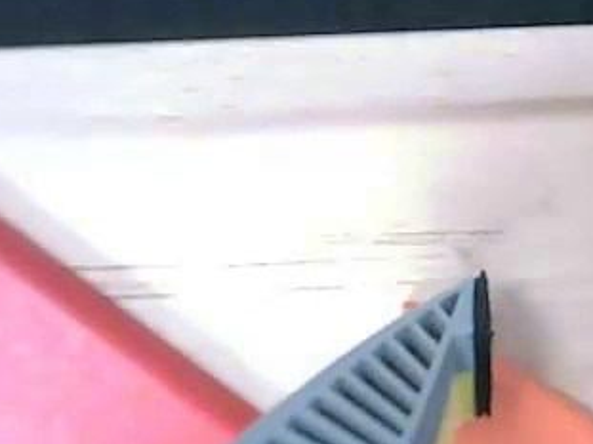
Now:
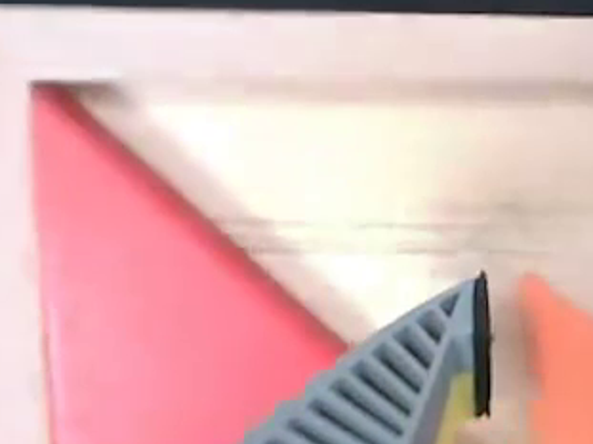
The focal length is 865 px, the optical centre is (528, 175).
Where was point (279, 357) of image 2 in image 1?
[150, 405]
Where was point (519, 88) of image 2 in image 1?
[395, 109]
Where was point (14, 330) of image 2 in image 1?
out of view
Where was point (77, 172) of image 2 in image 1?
out of view
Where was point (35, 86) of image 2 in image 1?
out of view
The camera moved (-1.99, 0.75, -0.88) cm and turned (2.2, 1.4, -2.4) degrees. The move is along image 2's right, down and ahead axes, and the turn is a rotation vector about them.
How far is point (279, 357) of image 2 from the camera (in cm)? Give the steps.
In image 1: (150, 405)
Lens distortion: small
Without the rotation = (150, 405) rotated by (-2.2, -1.4, 2.4) degrees = (110, 427)
Disparity in x = 110 − 279 = -169 px
Pixels from centre = 110 − 528 = -418 px
Depth = (focal length × move right − pixels from centre × move ahead) / disparity = (865 × (-1.99) − (-418) × (-0.88)) / (-169) = (-1721.35 − 367.84) / (-169) = -2089.19 / (-169) = 12.4 cm
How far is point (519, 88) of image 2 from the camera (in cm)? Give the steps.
In image 1: (395, 109)
Lens distortion: small
Without the rotation = (395, 109) rotated by (-2.2, -1.4, 2.4) degrees = (376, 136)
Disparity in x = 376 − 519 = -143 px
Pixels from centre = 376 − 528 = -152 px
Depth = (focal length × move right − pixels from centre × move ahead) / disparity = (865 × (-1.99) − (-152) × (-0.88)) / (-143) = (-1721.35 − 133.76) / (-143) = -1855.11 / (-143) = 13.0 cm
